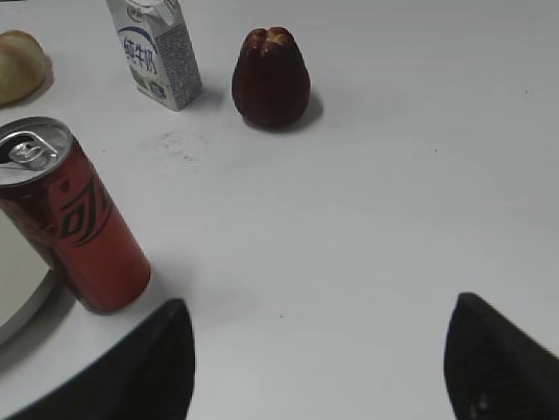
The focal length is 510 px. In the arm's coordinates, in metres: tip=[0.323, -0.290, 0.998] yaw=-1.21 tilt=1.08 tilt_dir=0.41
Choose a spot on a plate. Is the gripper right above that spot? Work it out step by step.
Plate: at (23, 281)
Where the gripper would land: below the image
Error right in the image: about -0.237 m
Error up in the image: about 0.155 m
Image right, in the arm's axes = (cos(yaw), sin(yaw)) = (cos(-1.21), sin(-1.21)) = (0.353, -0.936)
Image up, in the arm's axes = (-sin(yaw), cos(yaw)) = (0.936, 0.353)
Move = error right * image right + error up * image up = -0.237 * (0.353, -0.936) + 0.155 * (0.936, 0.353) = (0.061, 0.277) m
New position = tip + move = (0.323, -0.290) + (0.061, 0.277) = (0.384, -0.013) m
Distance to move = sqrt(0.061^2 + 0.277^2) = 0.284 m
Lined up (within 0.02 m)? 0.284 >= 0.02, so no
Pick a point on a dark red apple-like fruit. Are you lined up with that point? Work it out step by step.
Dark red apple-like fruit: at (270, 77)
Where the gripper would land: below the image
Error right in the image: about -0.051 m
Error up in the image: about 0.320 m
Image right, in the arm's axes = (cos(yaw), sin(yaw)) = (cos(-1.21), sin(-1.21)) = (0.353, -0.936)
Image up, in the arm's axes = (-sin(yaw), cos(yaw)) = (0.936, 0.353)
Move = error right * image right + error up * image up = -0.051 * (0.353, -0.936) + 0.320 * (0.936, 0.353) = (0.282, 0.161) m
New position = tip + move = (0.323, -0.290) + (0.282, 0.161) = (0.605, -0.129) m
Distance to move = sqrt(0.282^2 + 0.161^2) = 0.325 m
Lined up (within 0.02 m)? 0.325 >= 0.02, so no
